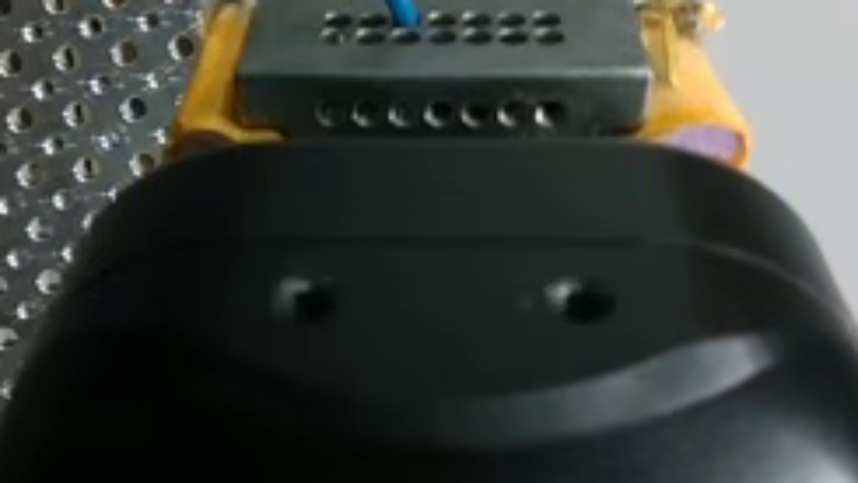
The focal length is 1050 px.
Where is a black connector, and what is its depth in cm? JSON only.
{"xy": [443, 68], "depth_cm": 11.9}
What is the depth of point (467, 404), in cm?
7.1
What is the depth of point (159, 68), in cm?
37.1
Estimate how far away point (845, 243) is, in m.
0.40
